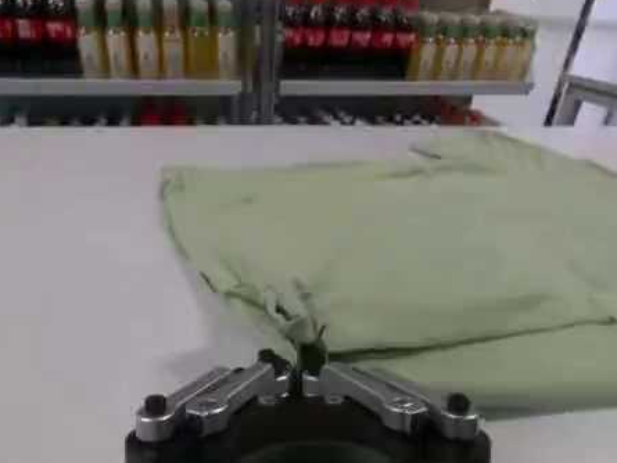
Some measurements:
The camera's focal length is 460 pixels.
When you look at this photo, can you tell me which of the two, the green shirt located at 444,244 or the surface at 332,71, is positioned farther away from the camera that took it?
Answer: surface at 332,71
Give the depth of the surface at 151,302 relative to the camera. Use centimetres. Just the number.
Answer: 28.2
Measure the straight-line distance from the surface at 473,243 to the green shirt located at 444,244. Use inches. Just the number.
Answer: 1.0
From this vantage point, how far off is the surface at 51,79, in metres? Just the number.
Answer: 1.129
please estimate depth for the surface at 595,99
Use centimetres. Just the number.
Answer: 139.1
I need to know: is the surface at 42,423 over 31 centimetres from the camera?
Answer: Nope
